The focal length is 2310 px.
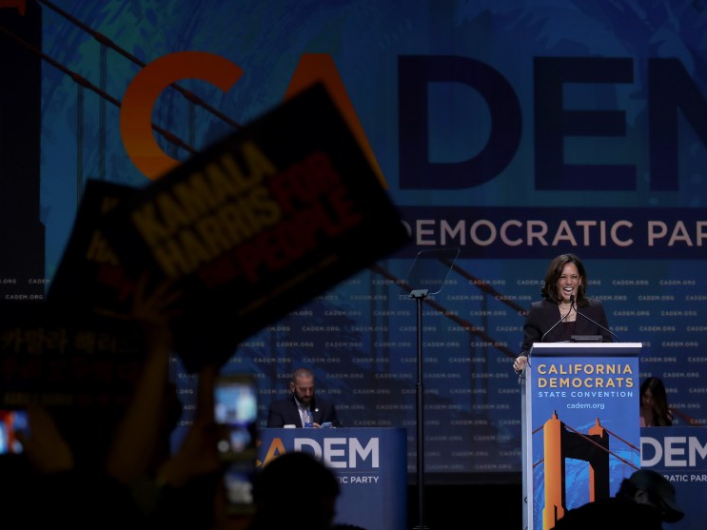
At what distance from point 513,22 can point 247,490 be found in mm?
14692

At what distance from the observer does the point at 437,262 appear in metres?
14.1

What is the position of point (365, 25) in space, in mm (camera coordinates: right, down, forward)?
(93, -1795, 17264)

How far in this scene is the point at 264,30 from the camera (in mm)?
17224

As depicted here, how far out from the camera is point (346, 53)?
17249 millimetres

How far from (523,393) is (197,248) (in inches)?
317

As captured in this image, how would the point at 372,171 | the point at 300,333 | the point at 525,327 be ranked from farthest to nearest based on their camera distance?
the point at 300,333, the point at 525,327, the point at 372,171

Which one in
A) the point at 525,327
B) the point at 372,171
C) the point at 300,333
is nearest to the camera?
the point at 372,171

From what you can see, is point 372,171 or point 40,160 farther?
point 40,160

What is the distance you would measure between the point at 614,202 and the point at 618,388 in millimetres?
7397

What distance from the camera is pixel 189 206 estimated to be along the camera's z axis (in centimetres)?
296

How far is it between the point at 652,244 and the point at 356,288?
230 cm

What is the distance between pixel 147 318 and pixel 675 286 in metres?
14.6

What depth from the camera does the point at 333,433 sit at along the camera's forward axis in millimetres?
12315

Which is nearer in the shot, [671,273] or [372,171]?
[372,171]

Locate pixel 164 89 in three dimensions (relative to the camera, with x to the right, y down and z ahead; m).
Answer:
(-1.39, -1.29, 17.00)

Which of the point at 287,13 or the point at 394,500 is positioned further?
the point at 287,13

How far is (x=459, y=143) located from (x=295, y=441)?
5.57 m

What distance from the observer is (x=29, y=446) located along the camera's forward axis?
10.4 feet

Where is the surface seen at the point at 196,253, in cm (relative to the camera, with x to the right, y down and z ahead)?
(-20, -1, 299)

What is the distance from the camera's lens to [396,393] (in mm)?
16952

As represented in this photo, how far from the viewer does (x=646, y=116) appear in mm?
17573

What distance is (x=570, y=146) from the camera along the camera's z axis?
57.5 feet
